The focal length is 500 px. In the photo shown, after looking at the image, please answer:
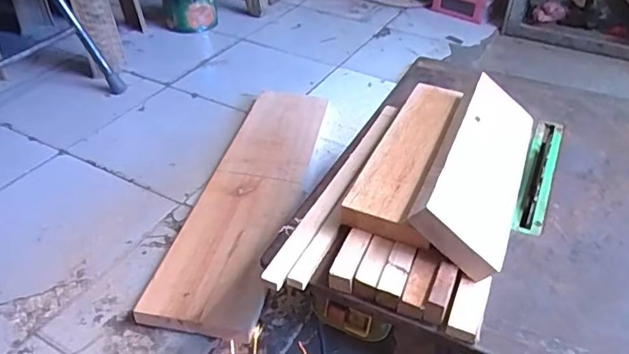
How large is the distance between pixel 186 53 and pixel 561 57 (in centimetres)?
102.6

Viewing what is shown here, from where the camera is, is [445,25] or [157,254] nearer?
[157,254]

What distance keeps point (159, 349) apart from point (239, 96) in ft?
2.171

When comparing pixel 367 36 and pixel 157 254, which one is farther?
pixel 367 36

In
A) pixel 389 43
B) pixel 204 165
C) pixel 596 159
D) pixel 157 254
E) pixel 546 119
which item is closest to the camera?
pixel 596 159

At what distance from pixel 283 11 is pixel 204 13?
0.895 feet

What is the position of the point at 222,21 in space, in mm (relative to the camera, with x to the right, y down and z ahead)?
(-273, -460, 1477)

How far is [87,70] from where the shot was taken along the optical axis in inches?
48.39

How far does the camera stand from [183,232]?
78.1cm

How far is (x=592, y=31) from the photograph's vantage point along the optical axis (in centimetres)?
141.1

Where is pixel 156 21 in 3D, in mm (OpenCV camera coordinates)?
(-457, -448, 1439)

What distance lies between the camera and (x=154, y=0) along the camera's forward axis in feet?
5.767

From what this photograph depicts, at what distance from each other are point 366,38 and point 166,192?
78.8cm

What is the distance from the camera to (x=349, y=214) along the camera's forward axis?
47.2 cm

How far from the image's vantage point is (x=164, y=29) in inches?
55.72

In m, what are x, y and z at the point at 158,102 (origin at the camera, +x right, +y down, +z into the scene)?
(-0.350, -0.167, 1.121)

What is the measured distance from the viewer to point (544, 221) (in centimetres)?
51.6

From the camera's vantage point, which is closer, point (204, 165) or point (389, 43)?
point (204, 165)

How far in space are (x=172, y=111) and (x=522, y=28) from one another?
1064mm

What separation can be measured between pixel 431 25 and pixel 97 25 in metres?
0.912

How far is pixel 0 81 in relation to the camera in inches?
43.72

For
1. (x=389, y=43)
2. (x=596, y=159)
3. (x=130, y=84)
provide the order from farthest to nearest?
(x=389, y=43) > (x=130, y=84) > (x=596, y=159)

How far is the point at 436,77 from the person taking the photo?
2.543 feet
